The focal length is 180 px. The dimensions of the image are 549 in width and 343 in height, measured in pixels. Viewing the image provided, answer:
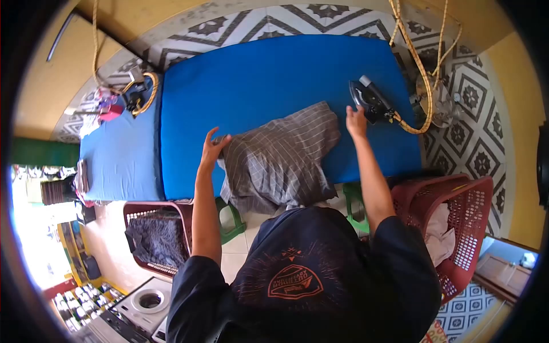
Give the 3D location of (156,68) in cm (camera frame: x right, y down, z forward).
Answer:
(-65.6, -50.6, 64.0)

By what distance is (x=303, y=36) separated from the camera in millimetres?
683

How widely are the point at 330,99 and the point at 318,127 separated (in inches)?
10.37

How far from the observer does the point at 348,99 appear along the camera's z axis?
733 millimetres

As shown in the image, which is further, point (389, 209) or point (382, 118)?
point (382, 118)

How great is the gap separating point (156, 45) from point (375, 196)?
1.021m

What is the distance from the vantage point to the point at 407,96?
2.040ft

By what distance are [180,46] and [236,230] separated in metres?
1.165

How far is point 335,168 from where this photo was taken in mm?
644

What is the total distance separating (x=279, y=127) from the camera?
0.621m

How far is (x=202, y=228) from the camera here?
1.254 ft

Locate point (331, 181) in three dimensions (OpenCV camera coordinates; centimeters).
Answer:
(18.6, 5.9, 64.6)

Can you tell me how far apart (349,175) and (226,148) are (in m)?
0.471

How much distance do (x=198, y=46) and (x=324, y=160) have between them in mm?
765

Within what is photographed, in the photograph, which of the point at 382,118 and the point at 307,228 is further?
the point at 382,118

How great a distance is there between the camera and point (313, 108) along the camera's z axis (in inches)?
24.35

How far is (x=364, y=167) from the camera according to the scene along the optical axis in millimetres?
435

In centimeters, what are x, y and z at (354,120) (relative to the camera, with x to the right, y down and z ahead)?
(22.5, -14.2, 50.6)

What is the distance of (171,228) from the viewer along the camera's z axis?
654 millimetres

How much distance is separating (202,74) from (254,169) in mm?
562
